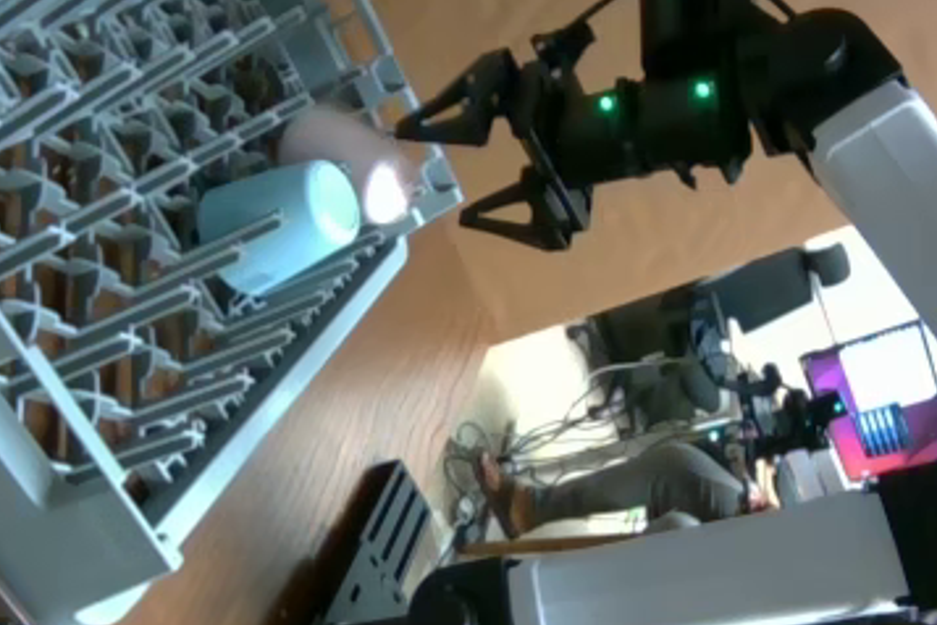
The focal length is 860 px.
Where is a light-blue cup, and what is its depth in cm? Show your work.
Position in the image: (305, 190)
Edge pixels: (256, 176), (306, 265)
Apparent size = √((306 - 256)² + (265 - 176)²) = 102 px
Real size ≈ 6.4 cm
Depth = focal length · real size / apparent size = 860 · 6.4 / 102 = 54.0 cm
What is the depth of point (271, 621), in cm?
54.0
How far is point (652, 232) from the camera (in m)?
0.92
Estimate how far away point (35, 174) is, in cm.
44.6
